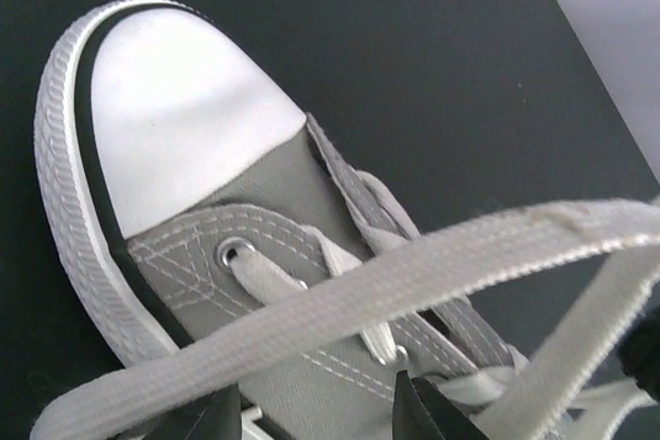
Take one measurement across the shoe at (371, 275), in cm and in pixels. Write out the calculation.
Physical size ≈ 13.3 cm
Edges: (55, 240), (641, 305)
Apparent size = √((641 - 55)² + (305 - 240)²) = 590 px
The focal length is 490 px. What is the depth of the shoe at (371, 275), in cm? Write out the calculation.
Depth = focal length × physical size / apparent size = 490 × 13.3 / 590 = 11.0 cm
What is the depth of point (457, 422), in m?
0.07
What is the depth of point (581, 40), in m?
0.57
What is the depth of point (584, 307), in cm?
10.0
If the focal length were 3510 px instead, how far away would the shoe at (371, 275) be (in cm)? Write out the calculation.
Depth = focal length × physical size / apparent size = 3510 × 13.3 / 590 = 79.1 cm
